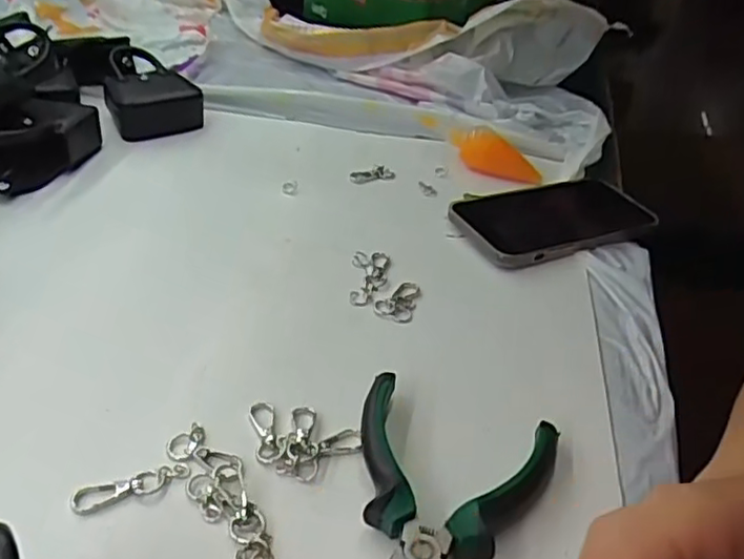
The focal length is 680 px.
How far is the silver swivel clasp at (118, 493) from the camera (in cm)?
31.1
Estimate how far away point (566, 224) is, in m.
0.528
